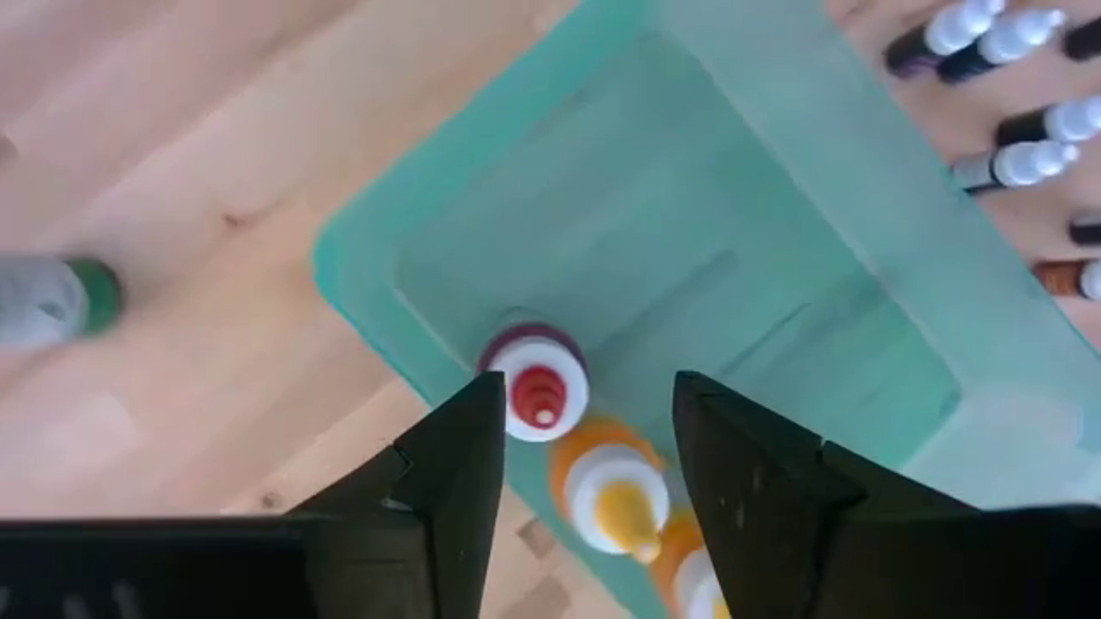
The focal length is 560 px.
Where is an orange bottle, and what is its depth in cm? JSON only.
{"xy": [609, 489], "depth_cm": 15.2}
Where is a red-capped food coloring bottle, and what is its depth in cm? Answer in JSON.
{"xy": [534, 351], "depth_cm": 15.0}
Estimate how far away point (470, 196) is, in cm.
24.2
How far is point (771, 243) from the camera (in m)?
0.26
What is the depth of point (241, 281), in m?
0.23
